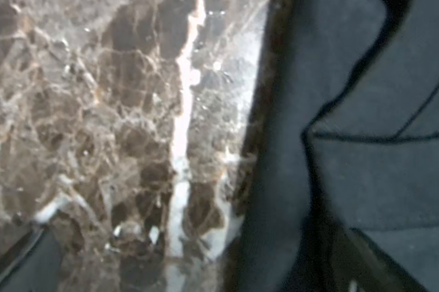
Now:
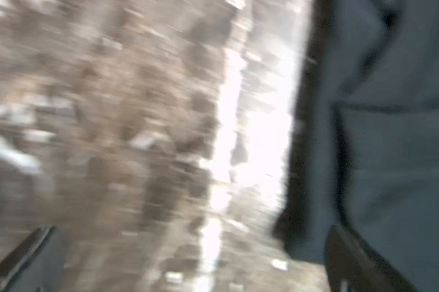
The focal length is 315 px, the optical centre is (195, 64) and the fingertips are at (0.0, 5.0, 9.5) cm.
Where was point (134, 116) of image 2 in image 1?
[27, 172]
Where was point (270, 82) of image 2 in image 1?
[244, 105]
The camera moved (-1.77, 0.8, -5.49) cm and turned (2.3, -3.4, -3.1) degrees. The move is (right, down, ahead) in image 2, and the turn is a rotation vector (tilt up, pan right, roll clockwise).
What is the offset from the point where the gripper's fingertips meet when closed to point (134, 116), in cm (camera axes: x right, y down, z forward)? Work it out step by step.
In image 1: (27, 172)
Lens distortion: small
With the camera's turn undone = (27, 172) rotated by (-2.3, 3.4, 3.1) degrees = (42, 174)
Shift in x = 42 - 134 = -92 px
Pixels from centre = 42 - 195 = -153 px
Depth = (focal length * move right - pixels from centre * move ahead) / shift = (315 * (-1.77) - (-153) * (-5.49)) / (-92) = (-557.55 - 839.97) / (-92) = -1397.52 / (-92) = 15.2 cm
Right of the camera = (x - centre x) * depth / focal length = (134 - 195) * 15.2 / 315 = -2.9 cm
Down from the camera = (y - centre y) * depth / focal length = (116 - 64) * 15.2 / 315 = 2.5 cm
From the fingertips = (right, down, depth) - fingertips = (-2.9, 2.5, 15.2) - (0.0, 5.0, 9.5) = (-2.9, -2.5, 5.7) cm
Would closing now pinch that exact spot? no
